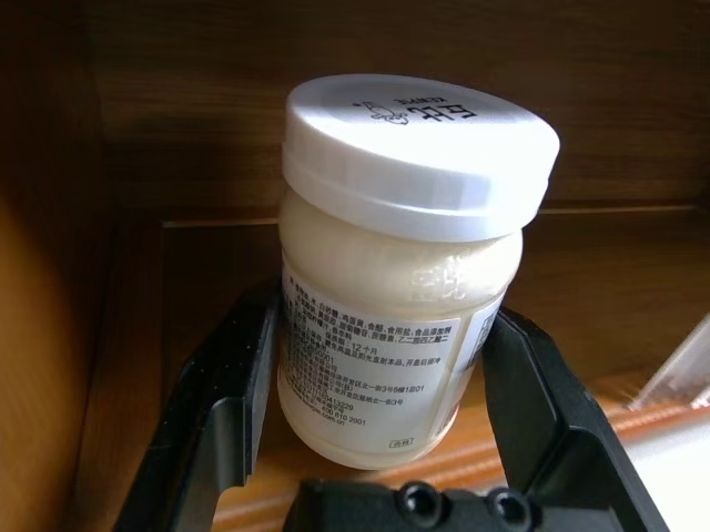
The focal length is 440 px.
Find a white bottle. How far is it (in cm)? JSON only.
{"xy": [417, 176], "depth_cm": 6.4}
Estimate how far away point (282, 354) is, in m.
0.103
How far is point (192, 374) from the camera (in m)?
0.072
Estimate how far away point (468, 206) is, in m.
0.067
